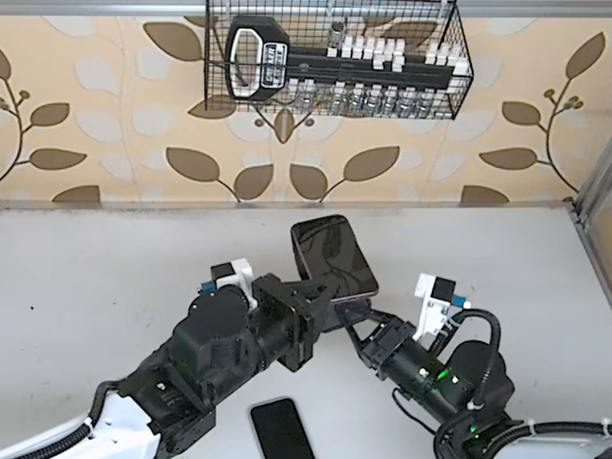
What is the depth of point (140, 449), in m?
0.555
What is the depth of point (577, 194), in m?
1.243
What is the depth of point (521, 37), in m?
0.982
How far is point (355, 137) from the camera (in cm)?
114.4
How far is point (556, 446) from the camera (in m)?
0.579
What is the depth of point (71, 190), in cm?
123.8
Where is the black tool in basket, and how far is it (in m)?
(260, 63), 0.853 m
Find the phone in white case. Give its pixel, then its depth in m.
(288, 454), 0.901 m
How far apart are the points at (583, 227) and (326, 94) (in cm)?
67.0
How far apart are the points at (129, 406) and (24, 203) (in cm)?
80.5
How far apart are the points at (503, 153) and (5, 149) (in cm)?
90.7
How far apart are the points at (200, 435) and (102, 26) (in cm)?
67.8
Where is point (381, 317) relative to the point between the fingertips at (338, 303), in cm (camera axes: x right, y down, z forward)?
4.7, 1.5, -3.9
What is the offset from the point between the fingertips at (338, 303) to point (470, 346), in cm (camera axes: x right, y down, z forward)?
12.0, 3.9, -14.3
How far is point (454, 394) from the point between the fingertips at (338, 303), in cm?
20.0
